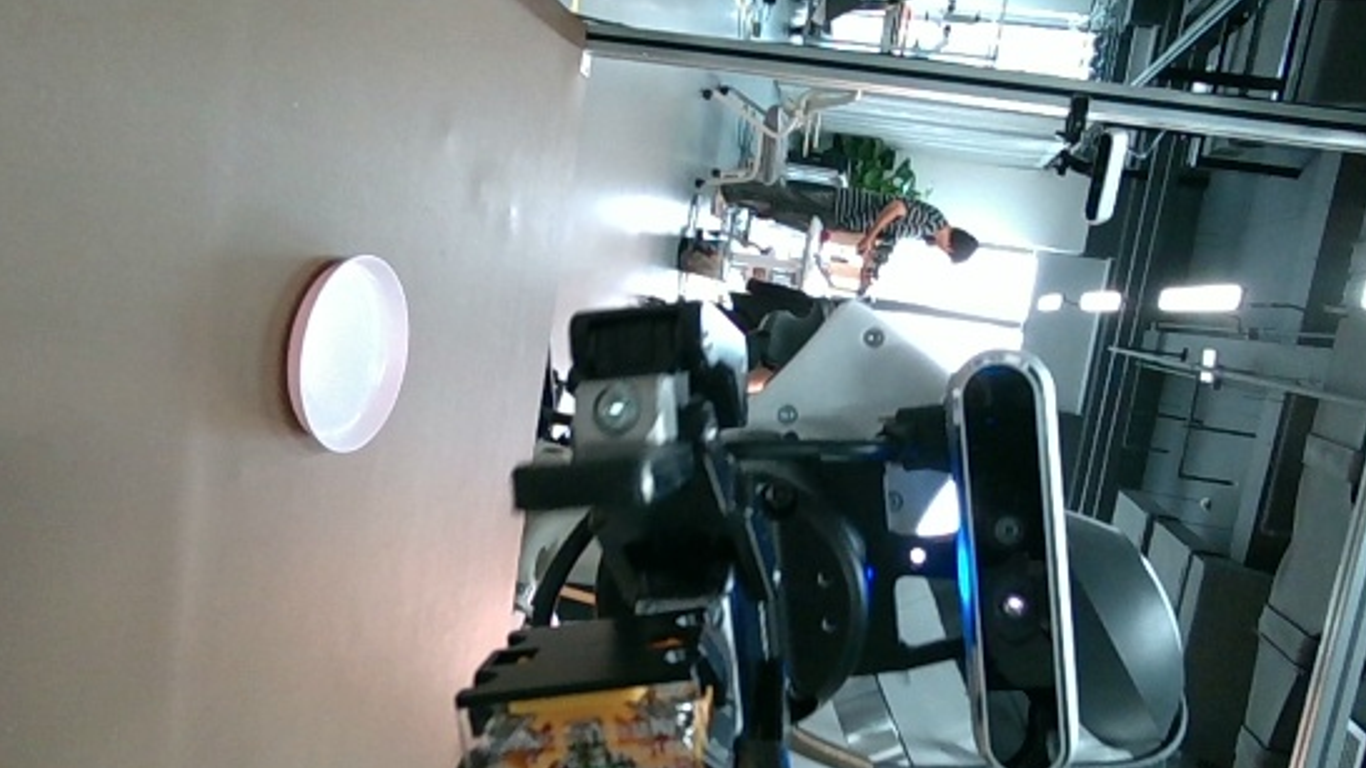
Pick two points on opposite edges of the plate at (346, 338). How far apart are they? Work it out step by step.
Real size ~ 18.4 cm
Opposite edges: (347, 258), (347, 451)
Apparent size = 451 - 258 = 193 px
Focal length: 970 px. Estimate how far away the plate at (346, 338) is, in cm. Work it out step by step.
Distance = focal length * real size / apparent size = 970 * 18.4 / 193 = 92.5 cm
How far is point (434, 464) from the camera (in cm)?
116.2
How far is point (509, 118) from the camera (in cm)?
120.6
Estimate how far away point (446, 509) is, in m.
1.218
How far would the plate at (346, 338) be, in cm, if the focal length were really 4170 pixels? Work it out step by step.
Distance = focal length * real size / apparent size = 4170 * 18.4 / 193 = 397.6 cm
